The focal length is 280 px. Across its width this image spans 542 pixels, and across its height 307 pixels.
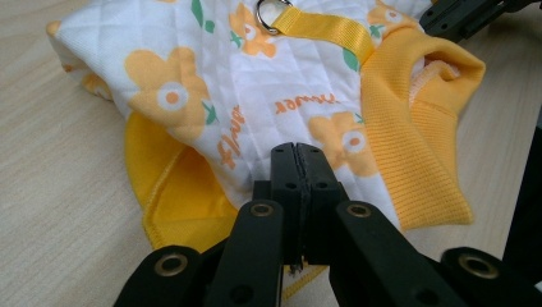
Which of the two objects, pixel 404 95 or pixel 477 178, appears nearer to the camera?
pixel 404 95

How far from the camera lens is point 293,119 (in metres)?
0.102

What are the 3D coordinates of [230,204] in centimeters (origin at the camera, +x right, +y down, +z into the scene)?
(-1.4, 1.8, 9.7)

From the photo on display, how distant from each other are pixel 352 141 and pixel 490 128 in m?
0.136

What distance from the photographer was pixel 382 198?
0.289ft

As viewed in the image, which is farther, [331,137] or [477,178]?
[477,178]

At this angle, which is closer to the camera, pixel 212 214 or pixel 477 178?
pixel 212 214

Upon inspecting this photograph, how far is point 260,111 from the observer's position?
0.339 ft

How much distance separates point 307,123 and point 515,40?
24.0cm

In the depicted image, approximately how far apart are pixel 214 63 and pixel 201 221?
56 millimetres

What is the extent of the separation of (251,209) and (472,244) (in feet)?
0.414

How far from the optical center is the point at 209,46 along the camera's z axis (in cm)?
9.9

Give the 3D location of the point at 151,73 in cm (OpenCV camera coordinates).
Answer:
(-3.5, -2.4, 8.1)

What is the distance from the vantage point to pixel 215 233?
0.090m

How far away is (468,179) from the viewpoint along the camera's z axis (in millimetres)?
152

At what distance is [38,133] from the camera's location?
115 mm

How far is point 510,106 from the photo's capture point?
7.37 inches
